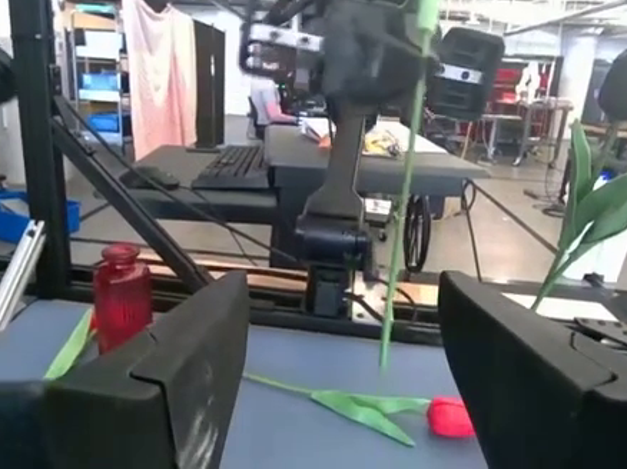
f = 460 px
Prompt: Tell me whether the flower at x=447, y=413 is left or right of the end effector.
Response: Right, judging by the image.

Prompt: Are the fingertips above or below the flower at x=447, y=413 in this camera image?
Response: In the camera image, the fingertips are above the flower at x=447, y=413.

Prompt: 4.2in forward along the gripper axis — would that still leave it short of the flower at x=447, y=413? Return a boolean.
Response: true

